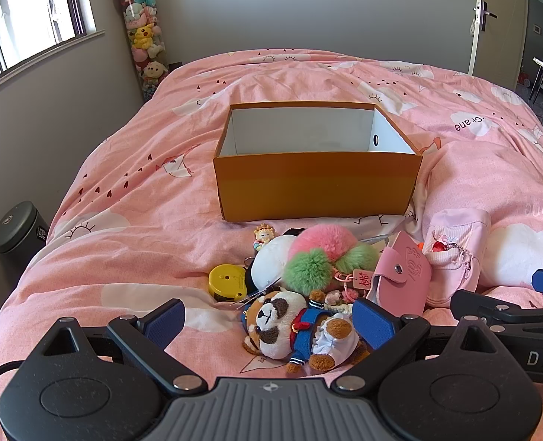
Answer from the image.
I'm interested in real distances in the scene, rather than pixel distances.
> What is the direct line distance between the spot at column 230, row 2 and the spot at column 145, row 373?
About 229.6 cm.
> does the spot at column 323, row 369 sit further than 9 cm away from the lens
yes
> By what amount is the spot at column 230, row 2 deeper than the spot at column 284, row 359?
134.7 cm, approximately.
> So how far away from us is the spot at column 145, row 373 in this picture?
Roughly 6.4 cm from the viewpoint.
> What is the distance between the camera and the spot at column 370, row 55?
About 178.5 cm.
